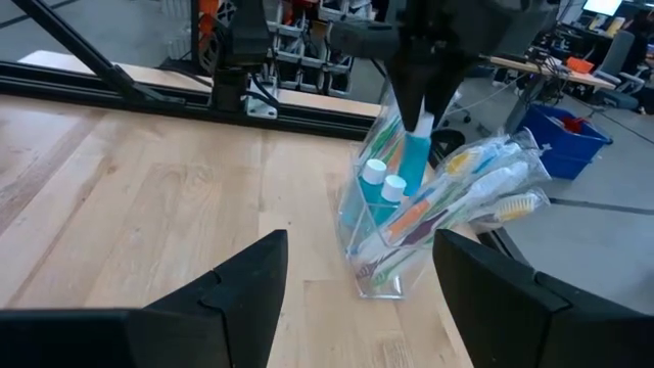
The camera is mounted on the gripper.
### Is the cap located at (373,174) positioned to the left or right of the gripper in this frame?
Right

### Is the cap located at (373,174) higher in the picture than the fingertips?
Yes

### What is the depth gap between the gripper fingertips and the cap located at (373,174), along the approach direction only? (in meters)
0.244 m

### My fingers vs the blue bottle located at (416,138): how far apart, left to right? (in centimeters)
Right by 7.7 cm

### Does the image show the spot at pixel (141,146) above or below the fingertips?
Above

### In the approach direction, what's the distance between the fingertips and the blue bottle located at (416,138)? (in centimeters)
22.9 cm

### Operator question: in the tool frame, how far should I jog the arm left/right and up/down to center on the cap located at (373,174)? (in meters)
Right by 0.038 m / down by 0.059 m

